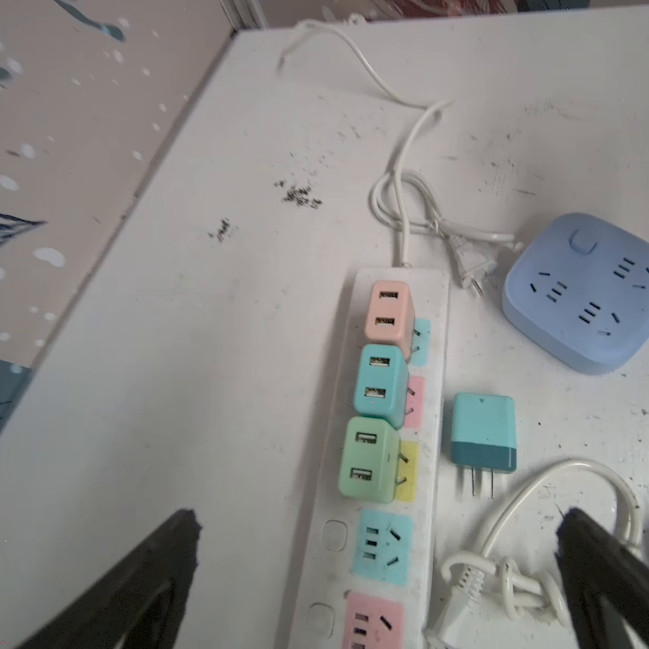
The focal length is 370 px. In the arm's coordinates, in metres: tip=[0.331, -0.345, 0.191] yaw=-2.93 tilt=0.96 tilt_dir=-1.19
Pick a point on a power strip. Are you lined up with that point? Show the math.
Power strip: at (362, 602)
Where the gripper would land if lowered straight down: (429, 521)
Gap right in the picture ≈ -0.042 m
Gap up in the picture ≈ -0.039 m
Picture right, in the arm's axes = (cos(yaw), sin(yaw)) = (cos(-2.93), sin(-2.93)) = (-0.978, -0.210)
Picture up, in the arm's axes = (-sin(yaw), cos(yaw)) = (0.210, -0.978)
Move = gap right · picture right + gap up · picture up = -0.042 · (-0.978, -0.210) + (-0.039) · (0.210, -0.978) = (0.033, 0.047) m
New position = tip + move = (0.331, -0.345) + (0.033, 0.047) = (0.364, -0.298) m
Distance to move = √(0.033² + 0.047²) = 0.057 m
Lined up (within 0.02 m)? 0.057 ≥ 0.02, so no
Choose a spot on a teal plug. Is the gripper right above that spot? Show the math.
Teal plug: at (484, 413)
Where the gripper would land if lowered straight down: (429, 521)
Gap right in the picture ≈ 0.040 m
Gap up in the picture ≈ 0.060 m
Picture right, in the arm's axes = (cos(yaw), sin(yaw)) = (cos(-2.93), sin(-2.93)) = (-0.978, -0.210)
Picture up, in the arm's axes = (-sin(yaw), cos(yaw)) = (0.210, -0.978)
Move = gap right · picture right + gap up · picture up = 0.040 · (-0.978, -0.210) + 0.060 · (0.210, -0.978) = (-0.027, -0.067) m
New position = tip + move = (0.331, -0.345) + (-0.027, -0.067) = (0.304, -0.412) m
Distance to move = √((-0.027)² + (-0.067)²) = 0.072 m
Lined up (within 0.02 m)? 0.072 ≥ 0.02, so no
